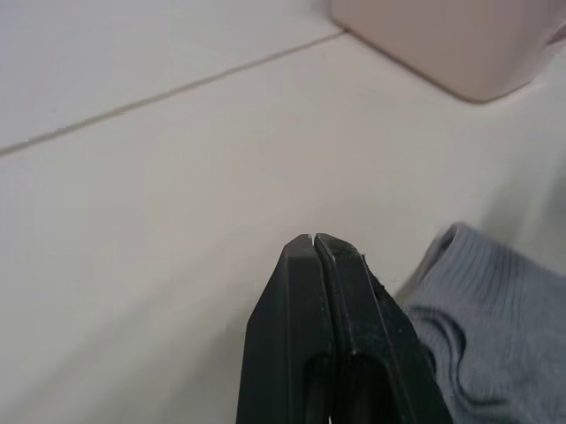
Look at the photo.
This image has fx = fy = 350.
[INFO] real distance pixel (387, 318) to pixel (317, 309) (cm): 1.3
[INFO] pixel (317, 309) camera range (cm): 6.3
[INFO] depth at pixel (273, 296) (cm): 6.9
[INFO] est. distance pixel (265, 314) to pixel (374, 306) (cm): 2.0
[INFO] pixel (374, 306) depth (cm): 6.4
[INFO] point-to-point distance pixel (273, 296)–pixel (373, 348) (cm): 2.1
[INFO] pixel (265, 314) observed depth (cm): 6.7
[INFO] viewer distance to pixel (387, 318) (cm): 6.3
